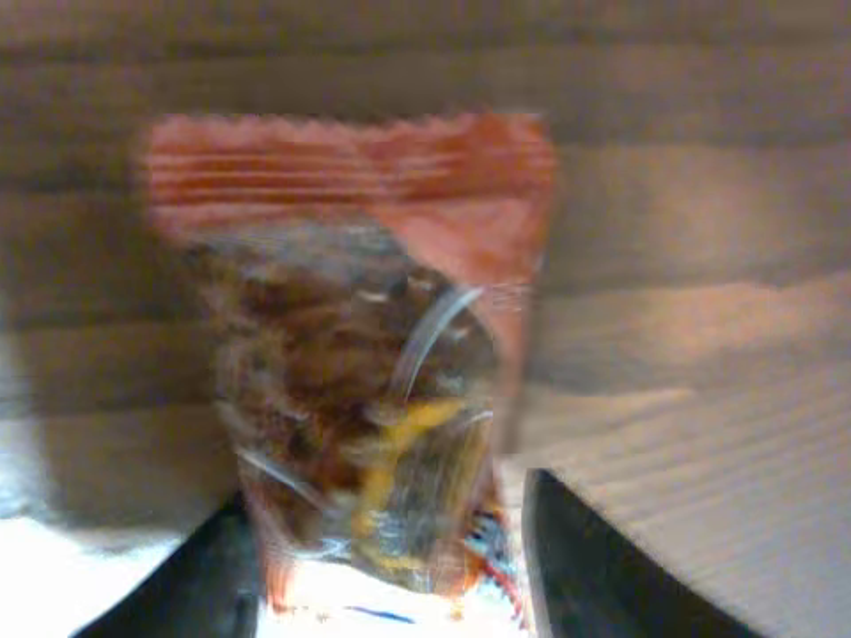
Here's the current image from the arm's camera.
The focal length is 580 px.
What three-part shift, in the hand's frame, reaches the blurred snack bar at 344,319?
0.4 centimeters to the left, 4.0 centimeters up, 0.4 centimeters back
